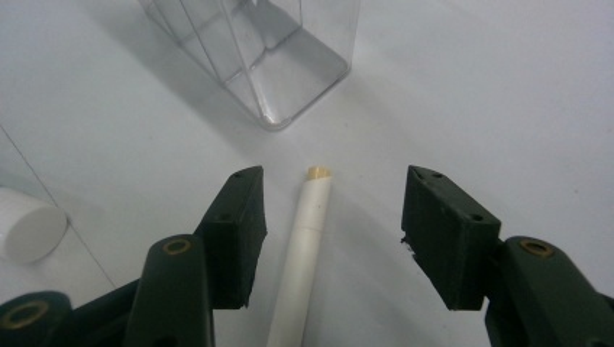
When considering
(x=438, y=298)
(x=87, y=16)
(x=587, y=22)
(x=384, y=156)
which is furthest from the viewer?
(x=87, y=16)

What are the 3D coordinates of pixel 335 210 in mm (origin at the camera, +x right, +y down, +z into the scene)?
(13, 17, 143)

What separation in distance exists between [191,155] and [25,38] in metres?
0.142

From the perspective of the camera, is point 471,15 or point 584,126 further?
point 471,15

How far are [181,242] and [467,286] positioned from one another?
2.56 inches

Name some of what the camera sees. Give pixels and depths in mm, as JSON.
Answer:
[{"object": "white pen", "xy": [304, 253], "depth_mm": 129}, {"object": "glue stick", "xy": [28, 233], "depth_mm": 127}, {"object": "container", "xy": [268, 58], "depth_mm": 130}]

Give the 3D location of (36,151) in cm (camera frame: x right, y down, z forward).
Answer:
(-14.0, -1.1, 16.3)

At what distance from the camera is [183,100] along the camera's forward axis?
0.553 feet

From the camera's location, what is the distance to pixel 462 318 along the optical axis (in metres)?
0.125

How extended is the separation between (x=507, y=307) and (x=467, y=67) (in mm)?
141

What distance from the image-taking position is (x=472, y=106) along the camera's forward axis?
159 mm

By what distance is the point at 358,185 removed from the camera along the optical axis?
0.147m

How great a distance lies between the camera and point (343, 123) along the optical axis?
0.158 metres

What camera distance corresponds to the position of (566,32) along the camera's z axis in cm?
17.2

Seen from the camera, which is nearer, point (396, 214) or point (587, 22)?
point (396, 214)

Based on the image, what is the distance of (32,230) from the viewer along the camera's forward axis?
0.422 ft

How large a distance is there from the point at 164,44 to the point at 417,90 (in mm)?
146

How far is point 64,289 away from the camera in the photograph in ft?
0.446
